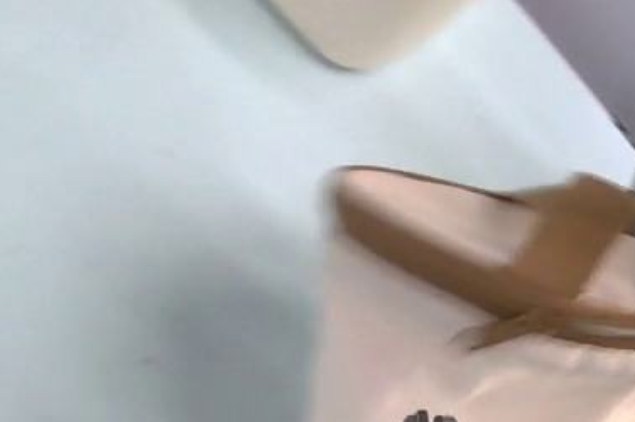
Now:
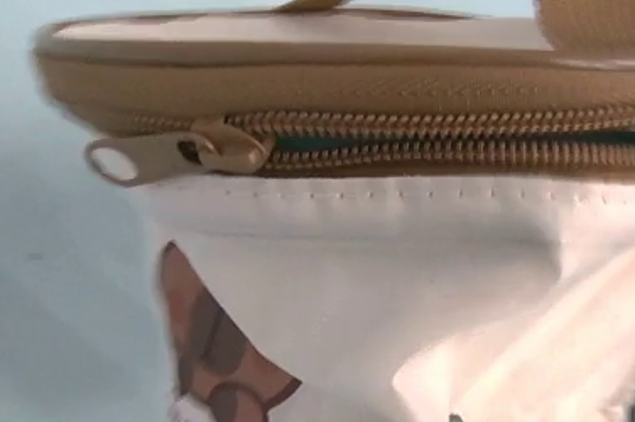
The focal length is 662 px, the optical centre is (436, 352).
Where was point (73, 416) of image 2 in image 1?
out of view
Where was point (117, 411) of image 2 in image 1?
out of view
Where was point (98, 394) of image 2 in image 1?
out of view
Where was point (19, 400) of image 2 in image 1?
out of view
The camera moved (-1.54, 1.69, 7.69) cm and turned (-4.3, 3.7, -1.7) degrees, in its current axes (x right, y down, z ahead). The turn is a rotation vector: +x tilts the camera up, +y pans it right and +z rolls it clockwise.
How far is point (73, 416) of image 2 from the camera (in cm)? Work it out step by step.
In image 1: out of view, so can't triangulate
Depth by eye ~ 27.7 cm
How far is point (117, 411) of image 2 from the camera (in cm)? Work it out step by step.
In image 1: out of view, so can't triangulate
Depth by eye ~ 28.8 cm
